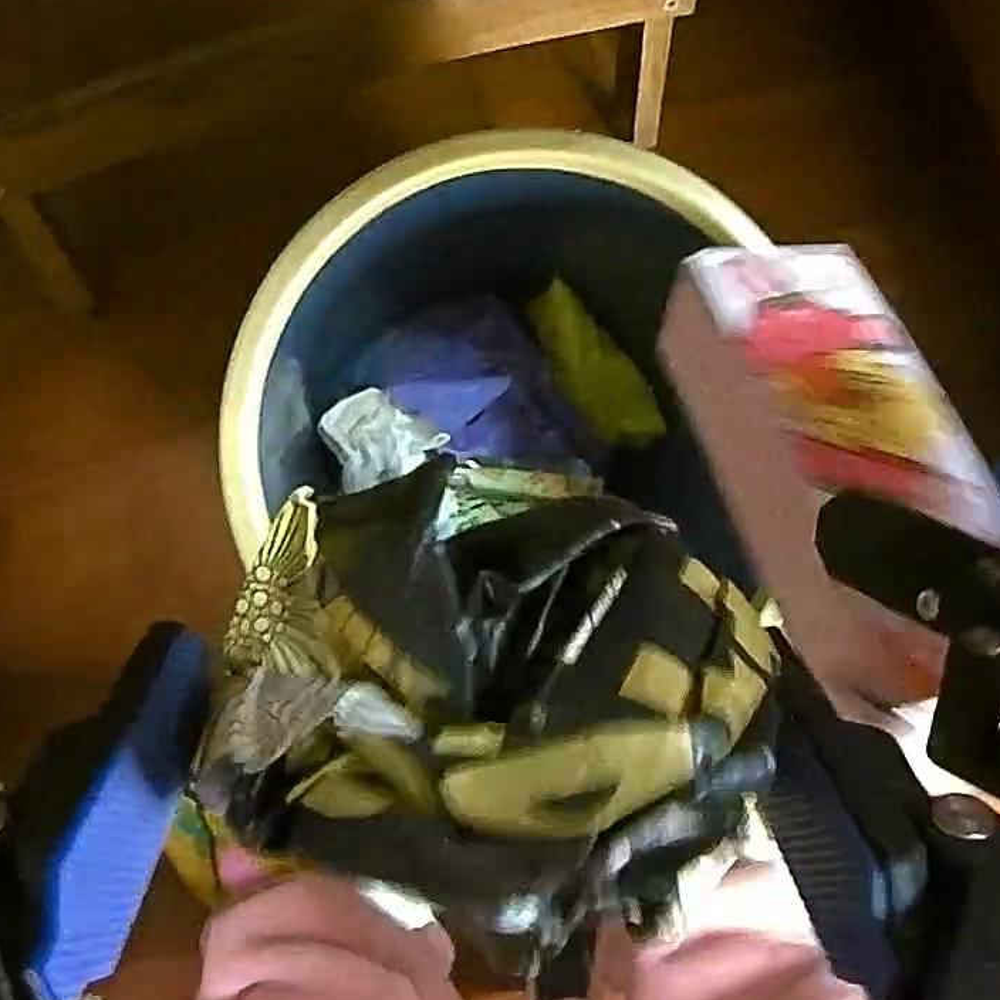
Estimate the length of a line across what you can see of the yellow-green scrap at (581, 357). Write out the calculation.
Real size ≈ 9.8 cm
Endpoints: (532, 299), (652, 443)
Size in pixels = √((652 - 532)² + (443 - 299)²) = 187 px
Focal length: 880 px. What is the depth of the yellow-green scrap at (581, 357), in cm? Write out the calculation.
Distance from the camera = focal length · real size / size in pixels = 880 · 9.8 / 187 = 46.1 cm
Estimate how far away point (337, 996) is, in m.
0.34
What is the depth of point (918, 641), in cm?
14.7
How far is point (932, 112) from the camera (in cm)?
55.8
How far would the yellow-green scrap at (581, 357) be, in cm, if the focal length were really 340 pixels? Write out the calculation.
Distance from the camera = focal length · real size / size in pixels = 340 · 9.8 / 187 = 17.8 cm
